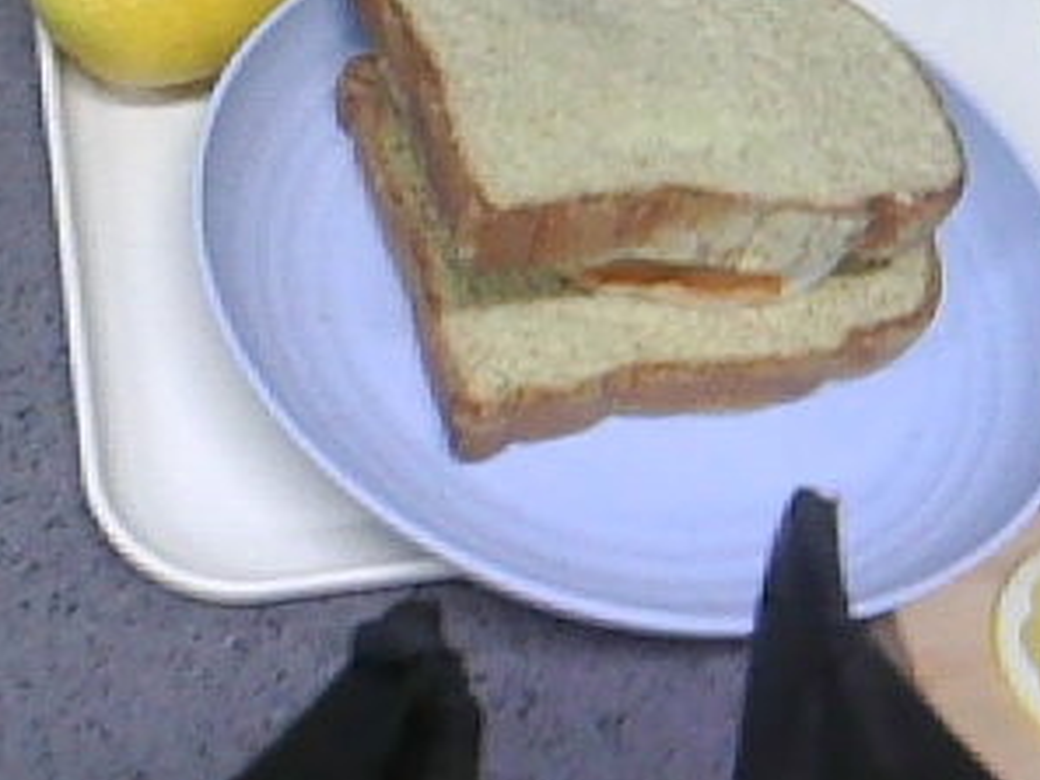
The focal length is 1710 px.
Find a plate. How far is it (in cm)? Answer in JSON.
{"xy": [628, 522], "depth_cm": 40.5}
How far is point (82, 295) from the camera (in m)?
0.401
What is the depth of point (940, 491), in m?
0.415
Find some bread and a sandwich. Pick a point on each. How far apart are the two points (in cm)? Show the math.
Bread: at (754, 138), depth ≈ 39.8 cm
Sandwich: at (667, 173), depth ≈ 37.7 cm
Difference in the image plane ≈ 2.3 cm
Depth difference = 39.8 - 37.7 = 2.1 cm
Distance = √(difference in the image plane² + depth difference²) = √(2.3² + 2.1²) = 3.1 cm
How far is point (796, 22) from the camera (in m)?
0.445
